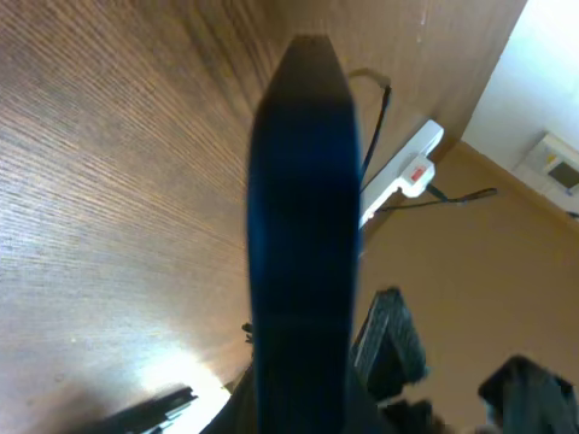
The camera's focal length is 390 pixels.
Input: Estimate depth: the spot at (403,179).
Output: 54 cm
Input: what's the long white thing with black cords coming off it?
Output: it looks like a power strip.
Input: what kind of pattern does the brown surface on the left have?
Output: wood grain
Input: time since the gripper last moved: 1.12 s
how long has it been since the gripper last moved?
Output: it's been 1.12 seconds since the gripper last moved.
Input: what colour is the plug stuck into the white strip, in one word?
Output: white
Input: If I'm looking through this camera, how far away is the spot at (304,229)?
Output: 5 cm
